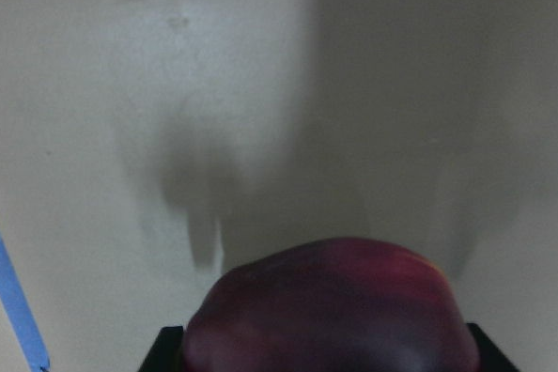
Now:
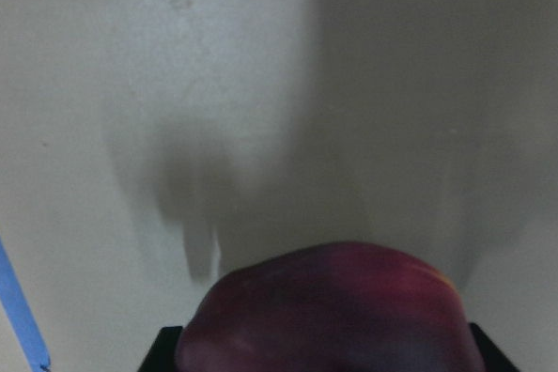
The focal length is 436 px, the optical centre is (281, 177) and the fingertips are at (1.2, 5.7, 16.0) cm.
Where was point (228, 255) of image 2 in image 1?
[231, 254]
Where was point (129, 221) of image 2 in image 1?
[130, 224]
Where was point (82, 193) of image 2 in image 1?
[83, 199]
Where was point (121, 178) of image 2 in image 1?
[122, 185]
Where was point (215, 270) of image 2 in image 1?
[218, 268]
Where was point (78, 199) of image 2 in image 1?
[80, 205]
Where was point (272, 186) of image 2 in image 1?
[266, 191]
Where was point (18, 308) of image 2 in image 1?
[19, 310]
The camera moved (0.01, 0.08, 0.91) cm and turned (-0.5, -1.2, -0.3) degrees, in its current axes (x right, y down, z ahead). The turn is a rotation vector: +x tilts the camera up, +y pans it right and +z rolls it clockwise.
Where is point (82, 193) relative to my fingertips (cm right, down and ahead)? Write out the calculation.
Same point in image 1: (83, 199)
Lens distortion: small
Without the rotation = (83, 199) rotated by (0.5, 1.2, 0.3) degrees = (94, 194)
Shift in x = 94 − 82 = 12 px
Pixels from centre = 94 − 281 = -187 px
Depth = (focal length × move right − pixels from centre × move ahead) / shift = (436 × 0.01 − (-187) × 0.91) / 12 = (4.36 − (-170.17)) / 12 = 174.53 / 12 = 14.5 cm
Right of the camera = (x − centre x) × depth / focal length = (82 − 281) × 14.5 / 436 = -6.6 cm
Down from the camera = (y − centre y) × depth / focal length = (193 − 177) × 14.5 / 436 = 0.5 cm
From the fingertips = (right, down, depth) − fingertips = (-6.6, 0.5, 14.5) − (1.2, 5.7, 16.0) = (-7.8, -5.2, -1.5) cm
Between the fingers? no
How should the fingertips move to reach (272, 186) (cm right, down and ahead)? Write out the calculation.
Same point in image 1: (266, 191)
Lens distortion: small
Without the rotation = (266, 191) rotated by (0.5, 1.2, 0.3) degrees = (275, 187)
Shift in x = 275 − 272 = 3 px, too small to triangulate
Estimated depth ≈ 14.7 cm
Right of the camera = (x − centre x) × depth / focal length = (272 − 281) × 14.7 / 436 = -0.3 cm
Down from the camera = (y − centre y) × depth / focal length = (186 − 177) × 14.7 / 436 = 0.3 cm
From the fingertips = (right, down, depth) − fingertips = (-0.3, 0.3, 14.7) − (1.2, 5.7, 16.0) = (-1.5, -5.4, -1.3) cm
Between the fingers? no
